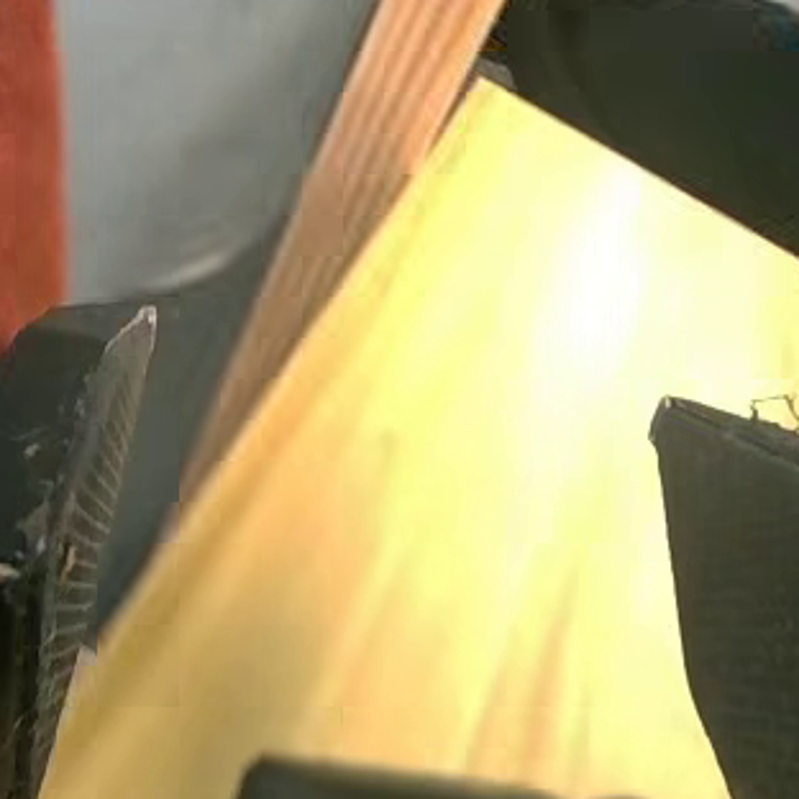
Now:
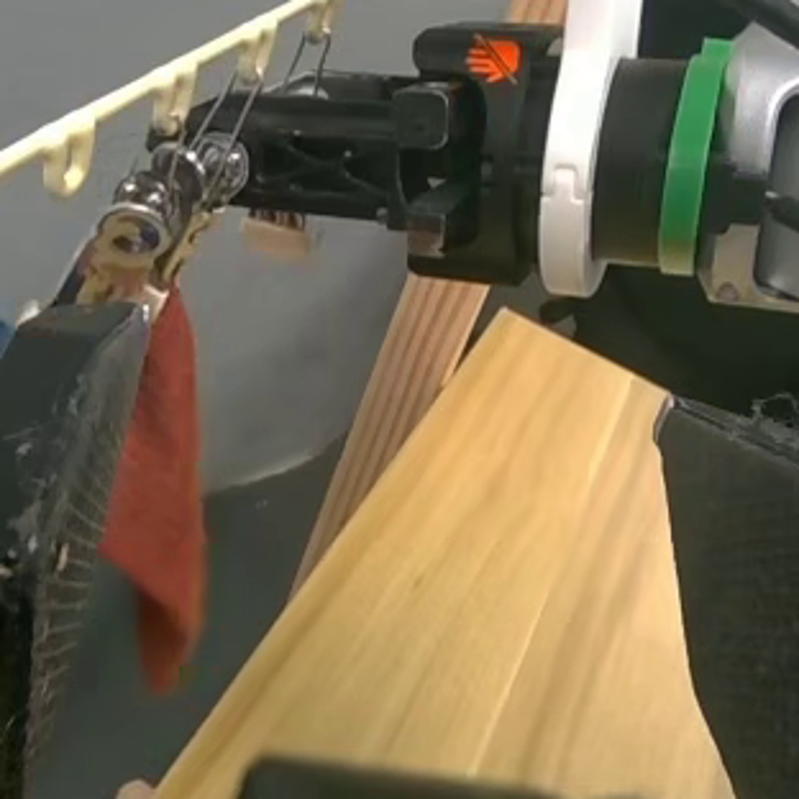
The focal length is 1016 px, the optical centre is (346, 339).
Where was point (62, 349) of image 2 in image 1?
on the gripper
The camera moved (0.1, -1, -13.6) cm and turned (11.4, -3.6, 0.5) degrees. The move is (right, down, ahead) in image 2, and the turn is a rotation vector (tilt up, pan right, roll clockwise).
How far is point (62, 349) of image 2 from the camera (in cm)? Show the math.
Match in image 1: it moves with the camera, so can't triangulate
Depth by eye: about 8.1 cm
